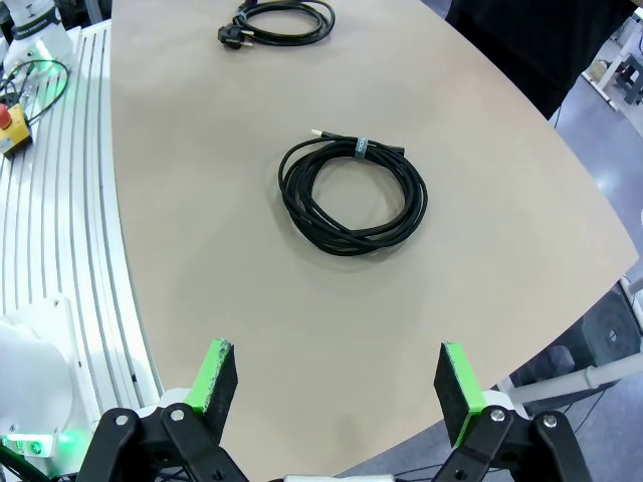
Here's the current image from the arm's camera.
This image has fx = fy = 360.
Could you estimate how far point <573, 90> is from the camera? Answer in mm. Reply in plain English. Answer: Looks like 2149 mm.
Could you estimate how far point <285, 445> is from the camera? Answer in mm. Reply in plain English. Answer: Looks like 255 mm.
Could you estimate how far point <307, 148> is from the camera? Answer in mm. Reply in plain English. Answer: Looks like 385 mm.
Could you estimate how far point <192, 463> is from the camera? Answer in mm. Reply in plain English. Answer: Looks like 71 mm.
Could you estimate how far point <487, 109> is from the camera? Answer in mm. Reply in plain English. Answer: Looks like 456 mm.
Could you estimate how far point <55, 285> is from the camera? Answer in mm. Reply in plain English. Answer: Looks like 429 mm.
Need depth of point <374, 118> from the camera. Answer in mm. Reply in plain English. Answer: The camera is 417 mm from point <374, 118>.
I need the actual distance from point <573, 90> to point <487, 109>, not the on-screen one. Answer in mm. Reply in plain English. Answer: The distance is about 2623 mm.
